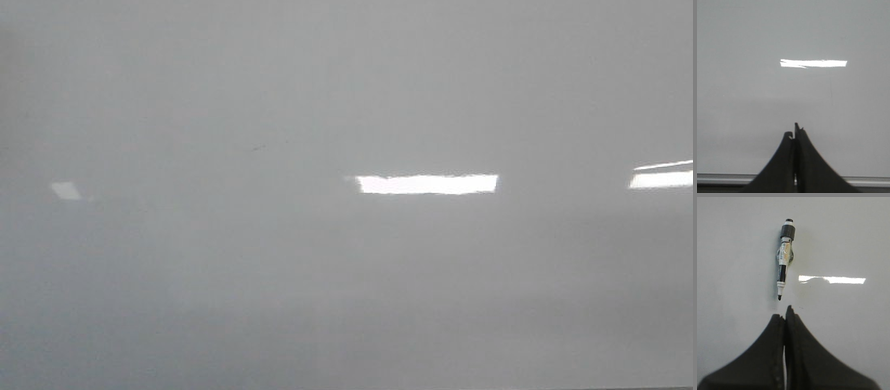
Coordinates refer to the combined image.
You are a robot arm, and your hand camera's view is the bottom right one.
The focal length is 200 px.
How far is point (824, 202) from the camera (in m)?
0.37
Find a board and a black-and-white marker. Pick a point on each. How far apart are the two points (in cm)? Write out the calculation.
Board: pixel (704, 255), depth ≈ 36.0 cm
Black-and-white marker: pixel (784, 259), depth ≈ 33.4 cm
Offset in the image plane ≈ 14.3 cm
Depth offset = 36.0 - 33.4 = 2.6 cm
Distance = √(offset in the image plane² + depth offset²) = √(14.3² + 2.6²) = 14.5 cm
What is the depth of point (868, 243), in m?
0.36
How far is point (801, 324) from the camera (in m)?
0.11
